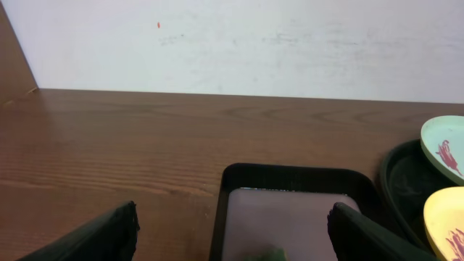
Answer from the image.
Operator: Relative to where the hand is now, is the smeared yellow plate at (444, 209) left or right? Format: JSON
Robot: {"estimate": "right"}
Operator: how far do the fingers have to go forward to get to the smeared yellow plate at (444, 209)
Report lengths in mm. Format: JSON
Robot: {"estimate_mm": 143}
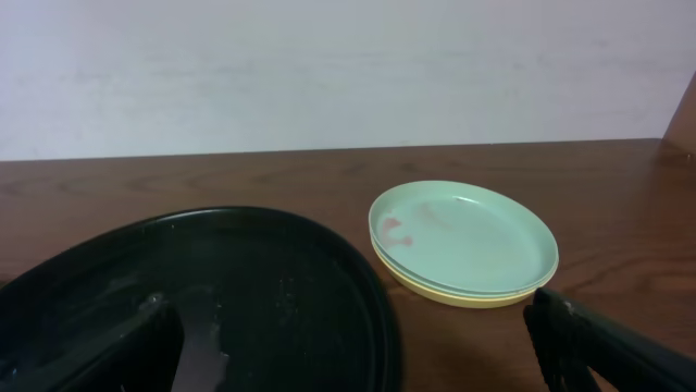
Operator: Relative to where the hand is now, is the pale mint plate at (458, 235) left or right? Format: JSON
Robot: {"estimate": "right"}
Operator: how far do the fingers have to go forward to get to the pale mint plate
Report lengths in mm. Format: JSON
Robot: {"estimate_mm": 260}
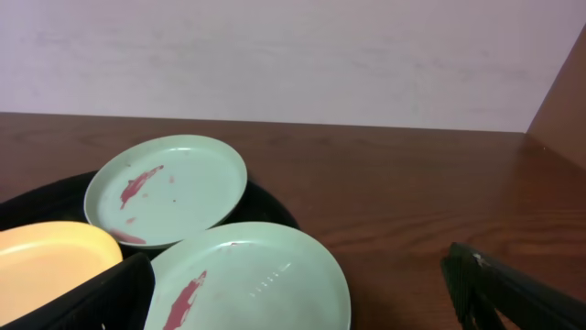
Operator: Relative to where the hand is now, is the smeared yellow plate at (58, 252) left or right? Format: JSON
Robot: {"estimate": "left"}
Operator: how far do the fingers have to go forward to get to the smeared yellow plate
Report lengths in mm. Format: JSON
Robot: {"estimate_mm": 151}
